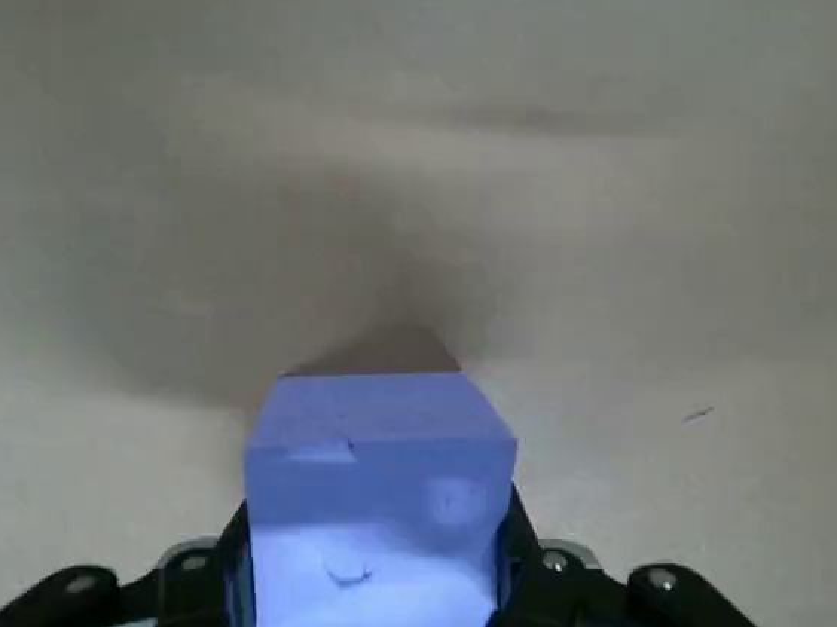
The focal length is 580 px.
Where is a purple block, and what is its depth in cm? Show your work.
Location: (381, 473)
Edges: (249, 512), (504, 512)
Span in the image = 504 - 249 = 255 px
True span ≈ 5.5 cm
Distance = focal length × true span / span in the image = 580 × 5.5 / 255 = 12.5 cm
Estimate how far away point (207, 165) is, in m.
0.168
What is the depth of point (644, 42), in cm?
18.1
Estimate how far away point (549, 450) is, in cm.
19.3
